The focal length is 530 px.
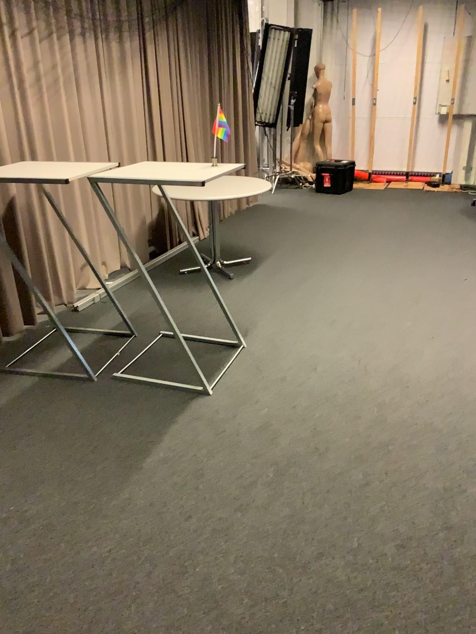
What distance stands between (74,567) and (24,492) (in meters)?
0.46

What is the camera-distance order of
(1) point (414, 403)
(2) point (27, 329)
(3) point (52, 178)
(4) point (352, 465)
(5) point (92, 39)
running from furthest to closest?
1. (5) point (92, 39)
2. (2) point (27, 329)
3. (3) point (52, 178)
4. (1) point (414, 403)
5. (4) point (352, 465)

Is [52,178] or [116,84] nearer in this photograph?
[52,178]

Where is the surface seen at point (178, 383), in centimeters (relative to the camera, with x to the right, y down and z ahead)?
(-32, 40, 286)

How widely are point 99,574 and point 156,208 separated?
143 inches

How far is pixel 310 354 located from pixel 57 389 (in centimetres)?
144

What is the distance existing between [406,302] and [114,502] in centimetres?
263

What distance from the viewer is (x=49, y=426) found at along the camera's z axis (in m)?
2.51

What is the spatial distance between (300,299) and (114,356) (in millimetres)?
1474

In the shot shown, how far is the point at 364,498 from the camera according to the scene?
2.04m

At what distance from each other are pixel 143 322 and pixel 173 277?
0.92 meters

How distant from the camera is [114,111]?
417cm

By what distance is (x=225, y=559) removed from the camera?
178 cm

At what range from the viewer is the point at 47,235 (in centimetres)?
362

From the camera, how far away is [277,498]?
2047 mm

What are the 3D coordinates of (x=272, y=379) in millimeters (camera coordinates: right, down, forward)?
(196, 377, 2885)

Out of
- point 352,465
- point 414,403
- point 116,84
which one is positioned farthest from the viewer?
point 116,84

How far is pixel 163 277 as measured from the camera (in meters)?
4.45

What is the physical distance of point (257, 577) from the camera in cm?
172

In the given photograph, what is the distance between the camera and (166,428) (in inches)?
98.0

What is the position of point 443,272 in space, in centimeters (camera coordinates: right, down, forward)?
(174, -32, 442)

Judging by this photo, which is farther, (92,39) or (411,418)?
(92,39)
